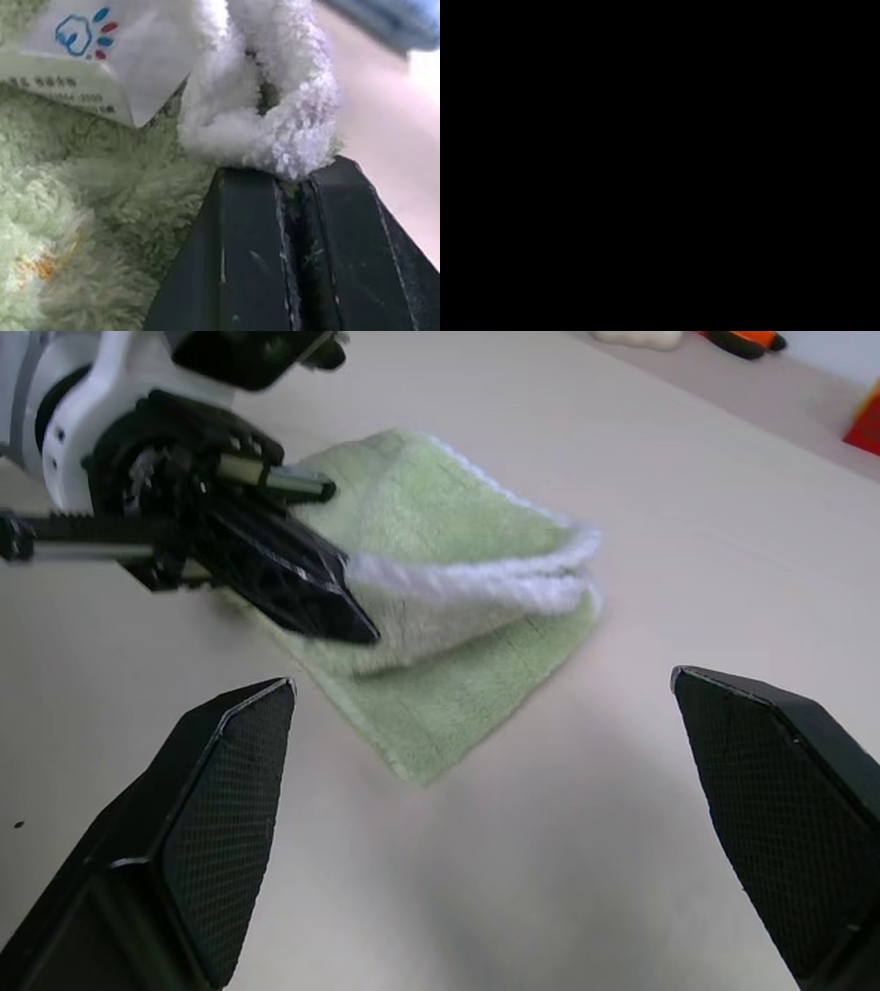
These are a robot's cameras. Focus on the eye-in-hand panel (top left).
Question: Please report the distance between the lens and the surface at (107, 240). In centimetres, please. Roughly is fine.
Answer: 10 centimetres.

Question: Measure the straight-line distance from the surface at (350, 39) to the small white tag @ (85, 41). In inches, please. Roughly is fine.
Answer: 11 inches.

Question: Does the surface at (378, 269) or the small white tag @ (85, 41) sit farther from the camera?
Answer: The small white tag @ (85, 41).

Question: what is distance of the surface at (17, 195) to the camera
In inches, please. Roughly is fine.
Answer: 4 inches.

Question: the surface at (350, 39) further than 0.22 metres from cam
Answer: Yes.

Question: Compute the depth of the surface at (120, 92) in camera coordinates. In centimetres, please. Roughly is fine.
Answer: 11 centimetres.

